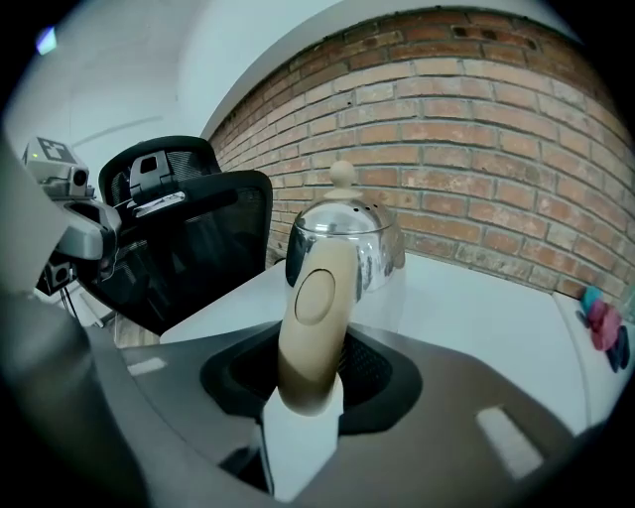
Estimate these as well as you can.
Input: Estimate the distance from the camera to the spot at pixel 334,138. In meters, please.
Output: About 0.416 m
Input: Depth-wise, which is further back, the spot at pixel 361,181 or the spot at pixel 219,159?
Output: The spot at pixel 219,159
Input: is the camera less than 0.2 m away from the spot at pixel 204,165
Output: No
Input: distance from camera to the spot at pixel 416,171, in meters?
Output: About 0.317 m
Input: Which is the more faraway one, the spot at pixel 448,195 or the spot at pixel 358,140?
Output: The spot at pixel 358,140
